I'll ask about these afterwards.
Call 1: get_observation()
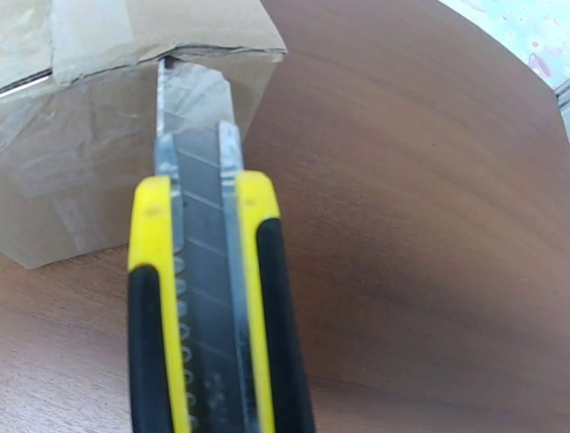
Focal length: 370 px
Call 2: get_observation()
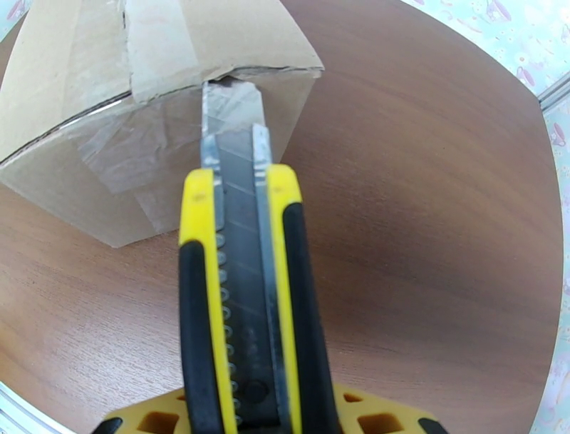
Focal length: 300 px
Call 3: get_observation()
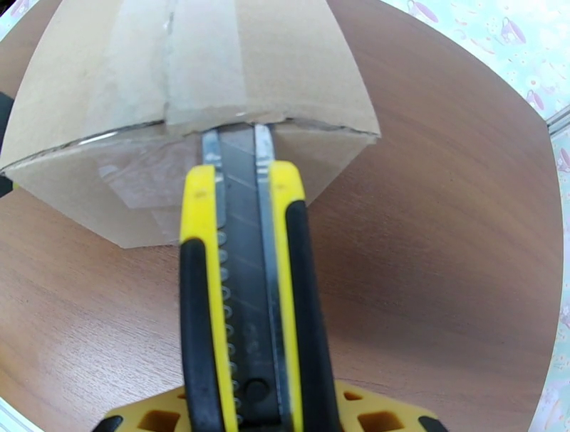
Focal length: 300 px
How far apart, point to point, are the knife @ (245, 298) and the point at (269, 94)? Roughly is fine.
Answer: ~0.05 m.
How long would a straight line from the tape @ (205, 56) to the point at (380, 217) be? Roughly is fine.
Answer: ~0.22 m.
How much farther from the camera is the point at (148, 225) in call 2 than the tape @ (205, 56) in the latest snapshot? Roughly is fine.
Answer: 0.12 m.
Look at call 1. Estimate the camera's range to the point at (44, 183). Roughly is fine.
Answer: ~0.11 m.
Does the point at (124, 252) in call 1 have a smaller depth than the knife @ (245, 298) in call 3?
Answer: No.
